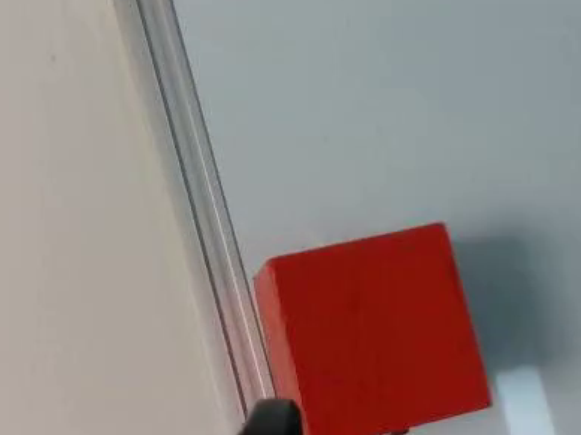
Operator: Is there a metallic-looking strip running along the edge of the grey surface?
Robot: Yes, a metallic-looking strip runs along the edge of the grey surface.
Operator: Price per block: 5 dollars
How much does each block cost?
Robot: Each block costs 5 dollars.
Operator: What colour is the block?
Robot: The block is red.
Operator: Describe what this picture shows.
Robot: A red block sits on a smooth pale grey surface beside a shiny metallic-looking edge, with a plain beige area to the left and a small dark tip at the bottom of the view.
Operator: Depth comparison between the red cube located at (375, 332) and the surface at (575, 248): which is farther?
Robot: surface at (575, 248)
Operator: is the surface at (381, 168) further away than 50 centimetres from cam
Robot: No.
